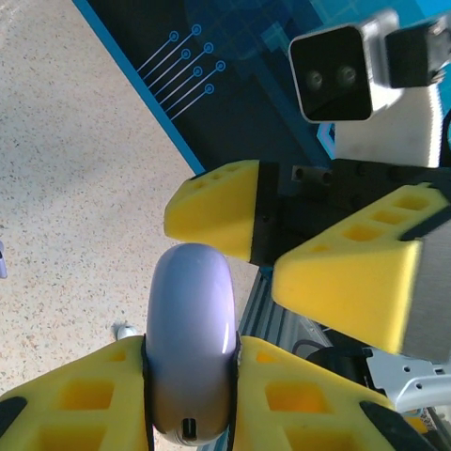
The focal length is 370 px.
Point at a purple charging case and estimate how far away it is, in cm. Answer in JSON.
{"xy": [191, 319], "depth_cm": 7.5}
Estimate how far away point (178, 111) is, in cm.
69.6
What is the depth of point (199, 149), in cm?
71.1
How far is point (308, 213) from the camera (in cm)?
19.8
